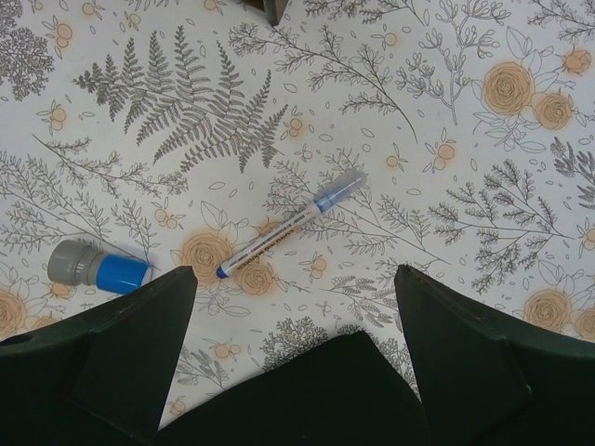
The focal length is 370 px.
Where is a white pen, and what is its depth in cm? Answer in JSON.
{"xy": [354, 178], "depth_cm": 27.4}
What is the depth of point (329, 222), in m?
0.28
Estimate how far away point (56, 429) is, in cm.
6.8
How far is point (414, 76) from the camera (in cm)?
27.3
